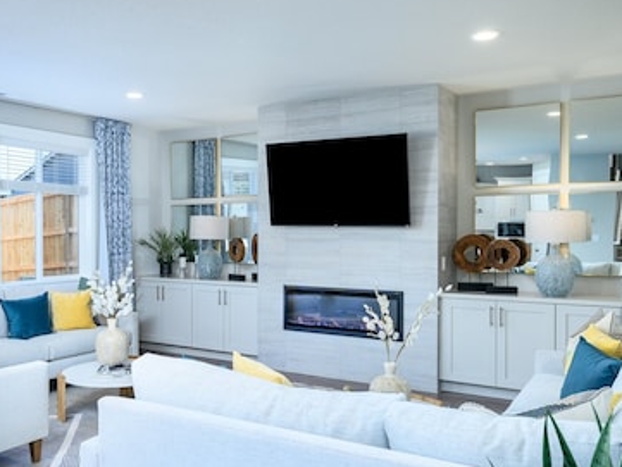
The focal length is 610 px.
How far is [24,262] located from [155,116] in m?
2.05

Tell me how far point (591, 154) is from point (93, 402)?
14.8 feet

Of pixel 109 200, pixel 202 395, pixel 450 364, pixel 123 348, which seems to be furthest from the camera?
pixel 109 200

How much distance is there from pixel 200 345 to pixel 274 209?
1780 mm

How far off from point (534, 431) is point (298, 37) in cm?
284

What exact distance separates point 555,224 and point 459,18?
197 centimetres

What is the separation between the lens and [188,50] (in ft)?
13.3

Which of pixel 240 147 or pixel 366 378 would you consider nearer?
pixel 366 378

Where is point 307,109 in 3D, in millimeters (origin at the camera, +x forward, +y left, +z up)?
(5799, 49, 1163)

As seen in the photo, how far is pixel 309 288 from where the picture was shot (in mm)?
5899

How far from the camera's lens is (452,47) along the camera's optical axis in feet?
13.7

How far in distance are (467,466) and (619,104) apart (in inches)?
174

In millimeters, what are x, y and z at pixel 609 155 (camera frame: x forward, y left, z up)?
(5332, -2372, 627)

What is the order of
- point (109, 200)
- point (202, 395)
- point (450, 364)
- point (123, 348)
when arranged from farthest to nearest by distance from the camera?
1. point (109, 200)
2. point (450, 364)
3. point (123, 348)
4. point (202, 395)

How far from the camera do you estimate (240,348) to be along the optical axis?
6399mm

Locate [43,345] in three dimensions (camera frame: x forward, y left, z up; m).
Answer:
(4.81, 2.19, -0.92)

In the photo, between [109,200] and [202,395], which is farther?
[109,200]

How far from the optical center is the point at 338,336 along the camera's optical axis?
5.72 m

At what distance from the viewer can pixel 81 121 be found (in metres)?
6.30

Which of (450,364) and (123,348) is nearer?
(123,348)

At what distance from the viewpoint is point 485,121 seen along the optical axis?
5685mm

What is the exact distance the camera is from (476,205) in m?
5.76

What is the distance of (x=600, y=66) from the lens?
4901mm
